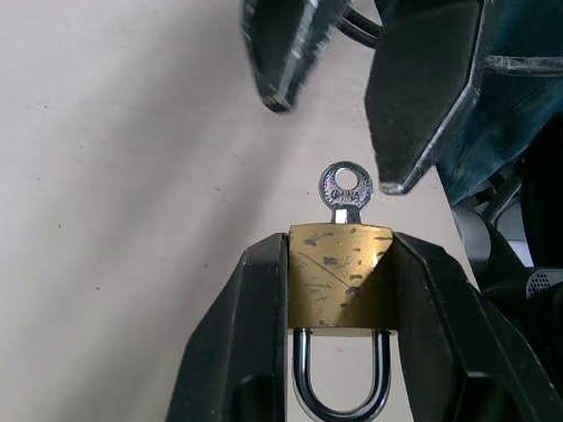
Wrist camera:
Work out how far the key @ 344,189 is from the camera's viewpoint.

The key @ 344,189 sits about 10.3 cm away.

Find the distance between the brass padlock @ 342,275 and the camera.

It's 8.8 cm away.

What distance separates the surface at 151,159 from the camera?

Estimated at 20.2 cm.

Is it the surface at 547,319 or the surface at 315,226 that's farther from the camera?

The surface at 547,319 sits farther back.

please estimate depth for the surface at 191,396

Looks like 6.0 cm.

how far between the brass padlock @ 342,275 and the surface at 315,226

The distance is about 1.2 cm.

